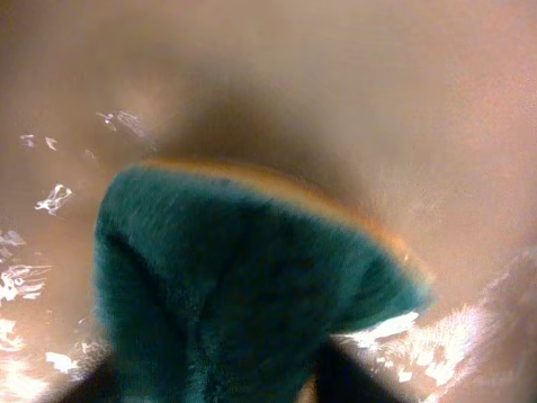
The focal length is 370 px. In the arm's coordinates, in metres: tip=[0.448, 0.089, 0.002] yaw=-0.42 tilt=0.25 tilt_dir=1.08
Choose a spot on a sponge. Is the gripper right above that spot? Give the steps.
Sponge: at (243, 270)
Where the gripper would land: (227, 325)
Offset right in the picture: about 0.004 m
Offset up in the picture: about 0.018 m
Picture right, in the arm's axes = (cos(yaw), sin(yaw)) = (cos(-0.42), sin(-0.42)) = (0.913, -0.408)
Picture up, in the arm's axes = (-sin(yaw), cos(yaw)) = (0.408, 0.913)
Move = offset right * picture right + offset up * picture up = 0.004 * (0.913, -0.408) + 0.018 * (0.408, 0.913) = (0.011, 0.015) m
New position = tip + move = (0.448, 0.089) + (0.011, 0.015) = (0.459, 0.104) m
Distance to move = sqrt(0.011^2 + 0.015^2) = 0.019 m
Lined up (within 0.02 m)? 0.019 < 0.02, so yes
